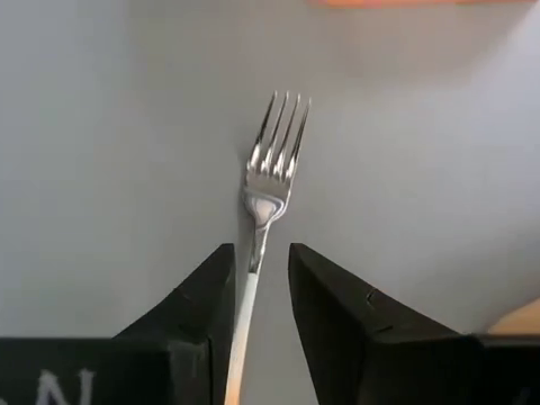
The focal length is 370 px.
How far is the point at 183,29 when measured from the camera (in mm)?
170

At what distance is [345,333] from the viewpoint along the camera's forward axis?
0.072m

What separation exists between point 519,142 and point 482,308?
0.093m

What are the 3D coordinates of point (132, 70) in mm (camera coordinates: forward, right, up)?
(158, -62, 59)

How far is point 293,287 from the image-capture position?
0.347 feet

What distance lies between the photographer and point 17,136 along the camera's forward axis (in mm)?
138

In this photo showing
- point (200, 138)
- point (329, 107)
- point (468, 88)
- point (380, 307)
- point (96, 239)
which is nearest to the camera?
point (380, 307)

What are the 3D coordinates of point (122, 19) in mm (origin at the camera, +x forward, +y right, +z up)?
(162, -69, 85)

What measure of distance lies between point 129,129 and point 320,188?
0.088 m

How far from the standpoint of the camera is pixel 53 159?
5.52 inches

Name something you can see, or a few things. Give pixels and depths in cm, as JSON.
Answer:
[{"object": "fork", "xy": [266, 203], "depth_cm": 15.7}]

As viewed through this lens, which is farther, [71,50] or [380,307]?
[71,50]

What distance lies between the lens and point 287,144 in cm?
16.9

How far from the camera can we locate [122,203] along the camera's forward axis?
14.4 centimetres

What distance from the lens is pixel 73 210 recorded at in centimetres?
13.8

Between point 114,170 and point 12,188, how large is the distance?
0.039 meters

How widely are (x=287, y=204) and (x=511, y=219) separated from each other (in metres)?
0.115
